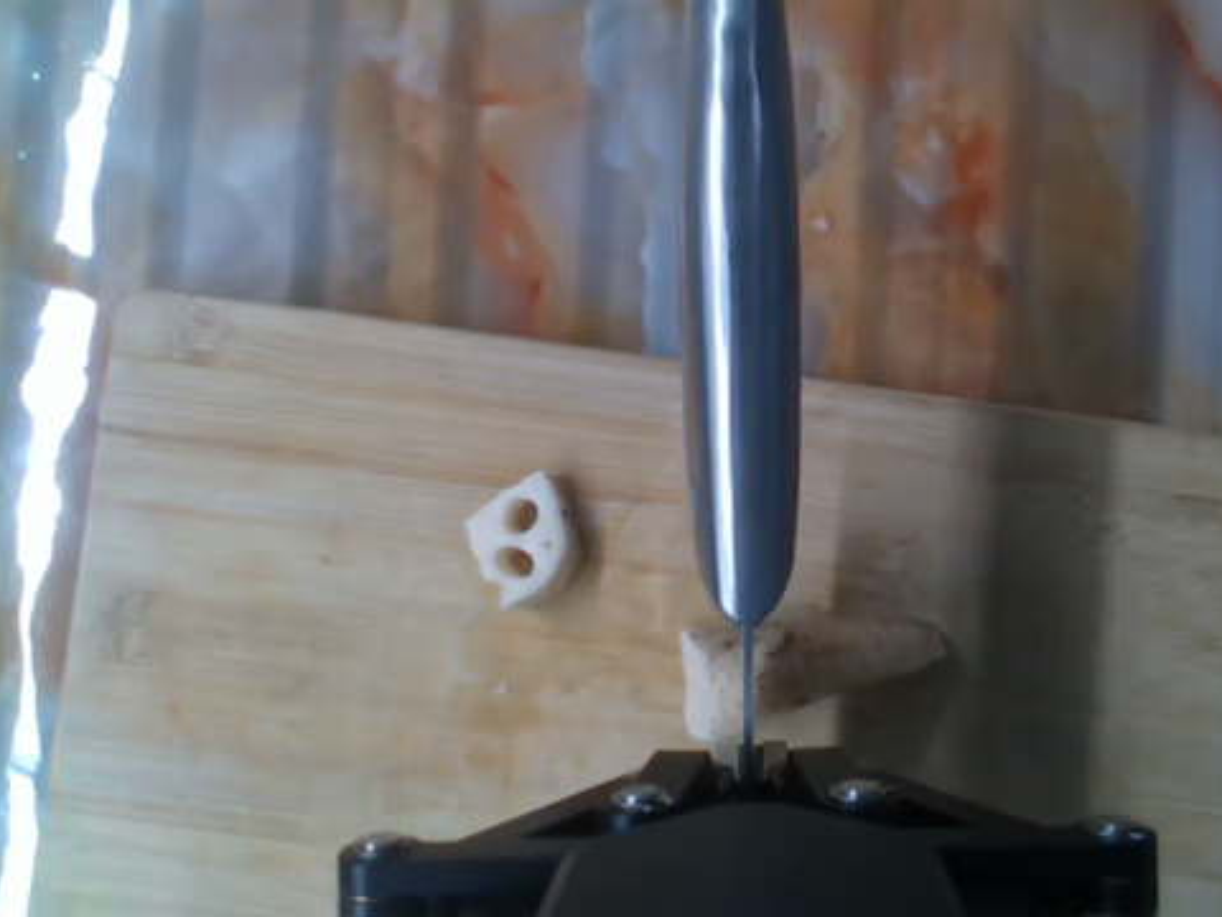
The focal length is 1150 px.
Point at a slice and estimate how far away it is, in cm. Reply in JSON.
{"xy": [523, 541], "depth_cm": 29.6}
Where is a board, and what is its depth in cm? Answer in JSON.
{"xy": [306, 666], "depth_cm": 30.5}
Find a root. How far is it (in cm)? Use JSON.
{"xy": [810, 668], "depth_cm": 29.9}
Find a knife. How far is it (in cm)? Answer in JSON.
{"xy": [742, 332], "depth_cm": 16.0}
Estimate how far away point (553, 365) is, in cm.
31.0
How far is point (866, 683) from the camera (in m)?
0.305
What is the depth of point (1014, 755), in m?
0.310
